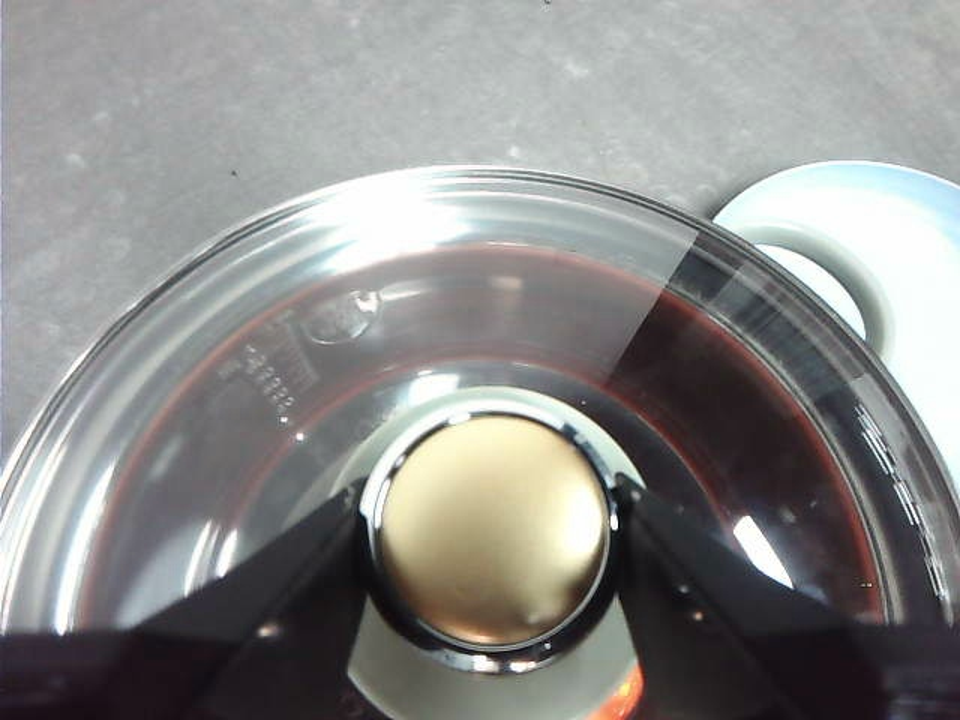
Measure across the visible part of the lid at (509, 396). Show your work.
Real span ≈ 23.4 cm
Edges: (50, 402), (898, 391)
Span in pixels = sqrt((898 - 50)^2 + (402 - 391)^2) = 848 px
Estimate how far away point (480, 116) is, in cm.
40.3
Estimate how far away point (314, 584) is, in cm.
10.1
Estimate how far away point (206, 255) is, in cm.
20.6
